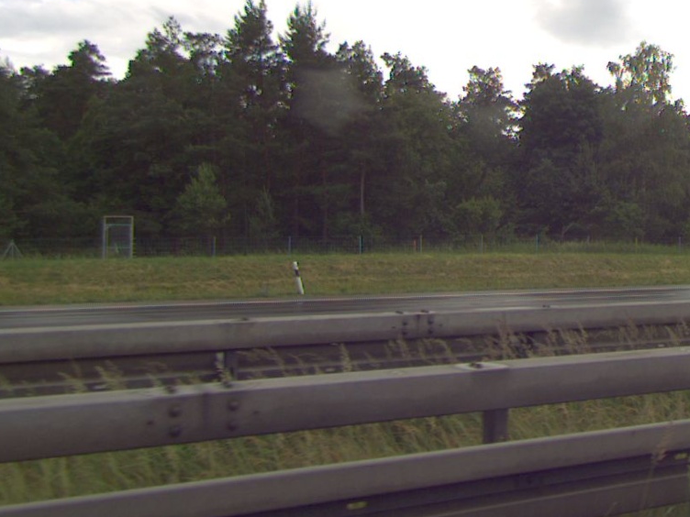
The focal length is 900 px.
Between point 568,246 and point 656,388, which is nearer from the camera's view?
point 656,388

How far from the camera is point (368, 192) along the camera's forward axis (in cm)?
5156

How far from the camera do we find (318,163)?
196ft

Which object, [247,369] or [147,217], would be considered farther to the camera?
[147,217]

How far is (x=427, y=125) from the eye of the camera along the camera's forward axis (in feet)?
206

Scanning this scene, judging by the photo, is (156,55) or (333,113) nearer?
(333,113)

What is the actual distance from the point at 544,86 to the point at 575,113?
3.39 m

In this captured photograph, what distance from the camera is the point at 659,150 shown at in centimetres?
5914

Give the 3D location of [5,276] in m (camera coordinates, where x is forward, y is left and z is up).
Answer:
(33.25, 10.95, -0.50)

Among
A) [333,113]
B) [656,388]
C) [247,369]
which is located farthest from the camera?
[333,113]

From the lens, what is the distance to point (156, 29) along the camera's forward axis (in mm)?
53326

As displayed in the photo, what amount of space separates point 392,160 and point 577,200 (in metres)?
14.4

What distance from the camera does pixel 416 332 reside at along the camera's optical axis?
5.79 m

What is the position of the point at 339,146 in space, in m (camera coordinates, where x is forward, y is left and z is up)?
(50.61, 0.19, 5.93)

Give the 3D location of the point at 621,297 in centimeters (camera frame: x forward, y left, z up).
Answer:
(637, -201, -28)

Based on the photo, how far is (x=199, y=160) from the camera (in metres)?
45.5

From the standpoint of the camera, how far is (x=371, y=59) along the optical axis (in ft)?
163

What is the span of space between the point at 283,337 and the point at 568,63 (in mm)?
65309

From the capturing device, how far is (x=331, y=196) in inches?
2043

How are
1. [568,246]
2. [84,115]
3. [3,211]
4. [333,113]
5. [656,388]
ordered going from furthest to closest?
[84,115] → [333,113] → [3,211] → [568,246] → [656,388]

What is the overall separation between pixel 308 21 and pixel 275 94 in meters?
4.78

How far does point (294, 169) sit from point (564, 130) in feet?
69.6

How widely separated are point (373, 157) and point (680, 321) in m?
43.6
